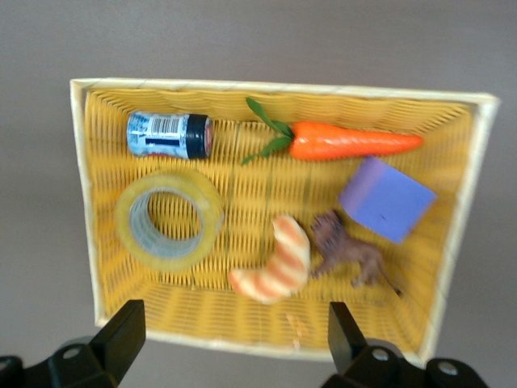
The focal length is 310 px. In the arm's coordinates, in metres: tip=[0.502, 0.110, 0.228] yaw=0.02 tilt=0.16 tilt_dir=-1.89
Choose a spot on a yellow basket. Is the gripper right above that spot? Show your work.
Yellow basket: at (195, 309)
Where the gripper would land: (259, 198)
Offset right in the image ≈ -0.080 m
Offset up in the image ≈ -0.138 m
Image right, in the arm's axes = (cos(yaw), sin(yaw)) = (cos(0.02), sin(0.02)) = (1.000, 0.020)
Image up, in the arm's axes = (-sin(yaw), cos(yaw)) = (-0.020, 1.000)
Move = offset right × image right + offset up × image up = -0.080 × (1.000, 0.020) + (-0.138) × (-0.020, 1.000) = (-0.077, -0.140) m
New position = tip + move = (0.502, 0.110) + (-0.077, -0.140) = (0.425, -0.030) m
Distance to move = √((-0.077)² + (-0.140)²) = 0.160 m
Lined up (within 0.02 m)? 0.160 ≥ 0.02, so no
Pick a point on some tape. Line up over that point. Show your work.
Tape: at (160, 252)
Where the gripper would land: (259, 198)
Offset right in the image ≈ -0.112 m
Offset up in the image ≈ -0.057 m
Image right, in the arm's axes = (cos(yaw), sin(yaw)) = (cos(0.02), sin(0.02)) = (1.000, 0.020)
Image up, in the arm's axes = (-sin(yaw), cos(yaw)) = (-0.020, 1.000)
Move = offset right × image right + offset up × image up = -0.112 × (1.000, 0.020) + (-0.057) × (-0.020, 1.000) = (-0.111, -0.059) m
New position = tip + move = (0.502, 0.110) + (-0.111, -0.059) = (0.391, 0.051) m
Distance to move = √((-0.111)² + (-0.059)²) = 0.126 m
Lined up already (within 0.02 m)? 0.126 ≥ 0.02, so no
